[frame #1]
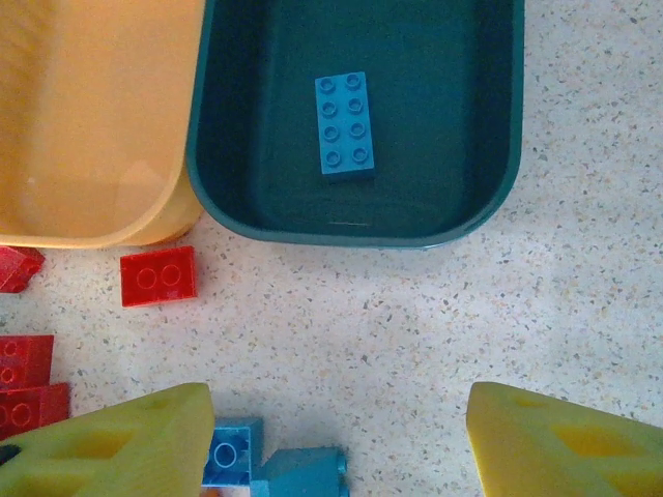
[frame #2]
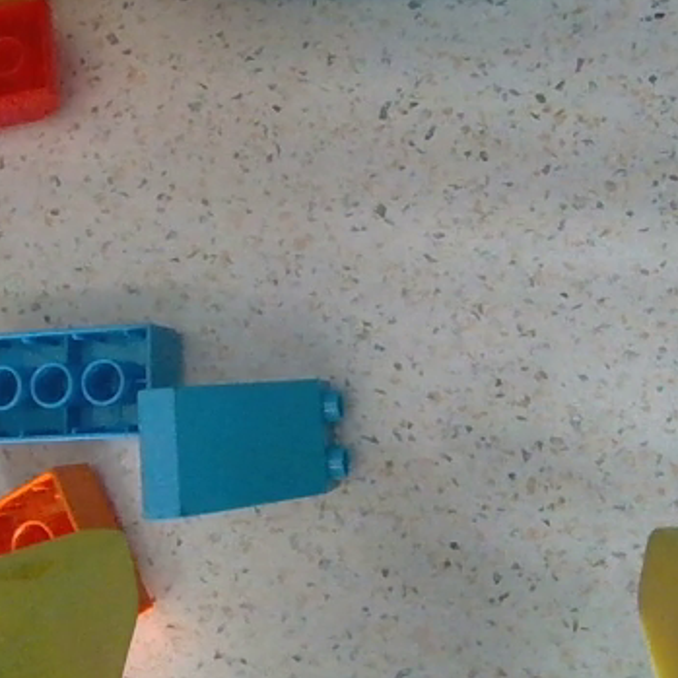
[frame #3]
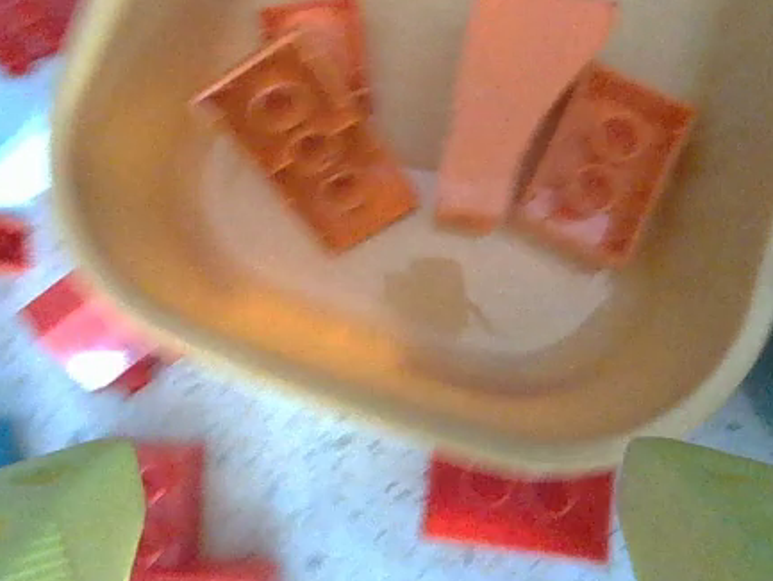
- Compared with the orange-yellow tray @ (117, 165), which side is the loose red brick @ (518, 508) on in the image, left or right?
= right
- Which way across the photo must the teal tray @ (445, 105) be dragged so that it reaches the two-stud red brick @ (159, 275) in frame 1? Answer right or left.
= left
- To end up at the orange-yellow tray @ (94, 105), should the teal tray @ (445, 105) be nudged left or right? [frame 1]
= left
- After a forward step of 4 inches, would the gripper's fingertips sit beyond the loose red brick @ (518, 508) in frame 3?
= Yes
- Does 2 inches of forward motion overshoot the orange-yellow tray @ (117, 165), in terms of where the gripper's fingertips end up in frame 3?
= No
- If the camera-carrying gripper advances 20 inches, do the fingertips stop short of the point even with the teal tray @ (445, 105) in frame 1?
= No
